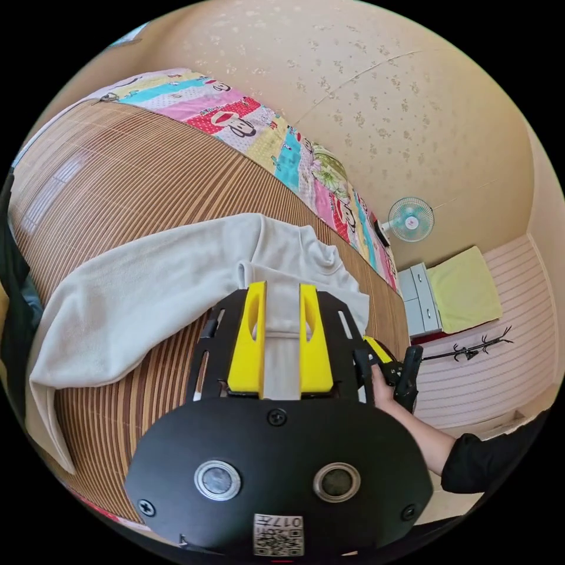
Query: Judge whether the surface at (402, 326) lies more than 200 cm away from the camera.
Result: No.
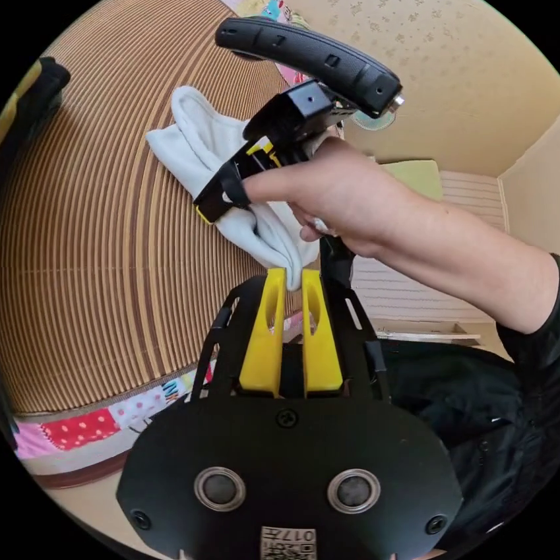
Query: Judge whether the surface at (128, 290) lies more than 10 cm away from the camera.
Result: Yes.
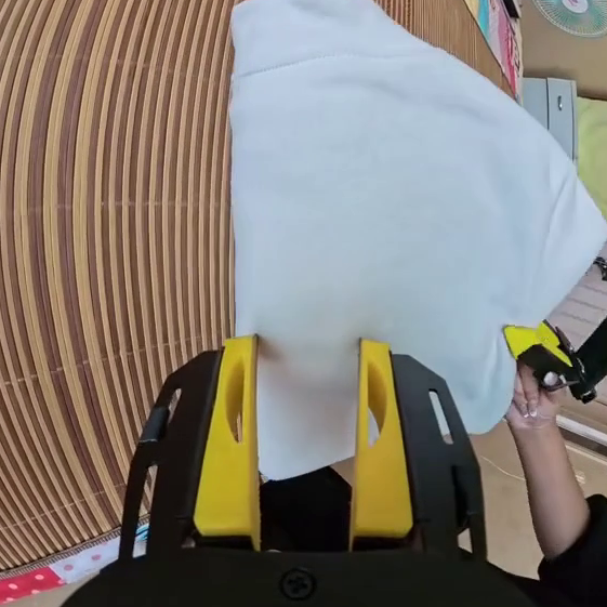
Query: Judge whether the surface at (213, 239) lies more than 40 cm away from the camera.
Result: No.
